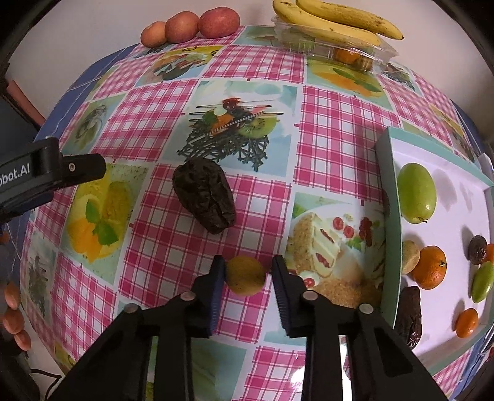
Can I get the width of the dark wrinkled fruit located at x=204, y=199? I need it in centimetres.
3 cm

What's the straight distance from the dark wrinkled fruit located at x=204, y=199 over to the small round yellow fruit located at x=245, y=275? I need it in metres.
0.05 m

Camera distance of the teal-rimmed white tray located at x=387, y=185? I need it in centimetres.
12 cm

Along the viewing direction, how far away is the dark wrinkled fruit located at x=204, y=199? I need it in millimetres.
119 mm

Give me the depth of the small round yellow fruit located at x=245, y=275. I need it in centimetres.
11 cm

